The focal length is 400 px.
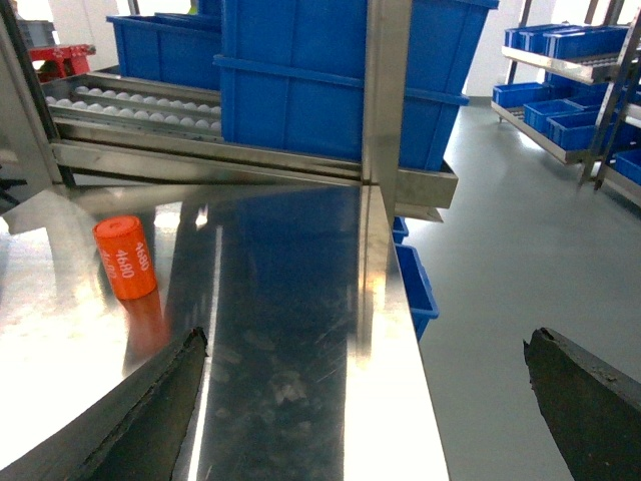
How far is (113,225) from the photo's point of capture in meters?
0.425

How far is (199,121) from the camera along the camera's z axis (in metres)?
0.976

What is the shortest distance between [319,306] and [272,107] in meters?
0.486

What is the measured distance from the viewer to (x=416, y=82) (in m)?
0.741

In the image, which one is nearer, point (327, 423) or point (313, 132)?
point (327, 423)

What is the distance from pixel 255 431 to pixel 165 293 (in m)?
0.222

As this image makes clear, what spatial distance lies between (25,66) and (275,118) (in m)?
0.423

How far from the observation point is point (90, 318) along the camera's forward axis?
423 mm

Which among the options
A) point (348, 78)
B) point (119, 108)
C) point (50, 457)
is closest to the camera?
point (50, 457)

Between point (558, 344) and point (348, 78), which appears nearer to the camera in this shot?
point (558, 344)

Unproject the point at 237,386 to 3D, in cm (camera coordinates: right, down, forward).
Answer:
(-7.8, 11.8, 34.7)

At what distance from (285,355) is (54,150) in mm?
642

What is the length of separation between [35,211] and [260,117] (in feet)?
1.389

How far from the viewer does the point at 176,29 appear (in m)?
1.114

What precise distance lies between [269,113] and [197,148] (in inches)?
6.14

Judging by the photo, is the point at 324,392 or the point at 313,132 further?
the point at 313,132

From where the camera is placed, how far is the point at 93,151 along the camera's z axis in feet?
2.413

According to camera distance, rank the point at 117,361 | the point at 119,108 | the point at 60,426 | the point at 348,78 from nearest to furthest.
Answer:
the point at 60,426
the point at 117,361
the point at 348,78
the point at 119,108

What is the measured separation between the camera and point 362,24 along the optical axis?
700 millimetres

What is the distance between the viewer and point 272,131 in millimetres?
805

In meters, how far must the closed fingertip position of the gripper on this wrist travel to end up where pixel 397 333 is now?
0.319

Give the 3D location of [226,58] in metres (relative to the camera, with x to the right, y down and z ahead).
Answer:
(-0.183, -0.349, 0.727)

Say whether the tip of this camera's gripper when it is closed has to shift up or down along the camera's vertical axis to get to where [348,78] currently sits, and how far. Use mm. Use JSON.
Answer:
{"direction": "up", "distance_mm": 339}

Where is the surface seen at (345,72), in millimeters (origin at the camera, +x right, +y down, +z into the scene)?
(32, -328, 739)

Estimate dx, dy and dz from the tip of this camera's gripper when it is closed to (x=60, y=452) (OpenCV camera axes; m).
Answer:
(-0.052, 0.010, -0.036)

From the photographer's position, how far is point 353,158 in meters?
0.819

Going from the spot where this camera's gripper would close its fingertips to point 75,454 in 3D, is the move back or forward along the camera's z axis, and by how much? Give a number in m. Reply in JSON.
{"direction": "back", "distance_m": 0.037}
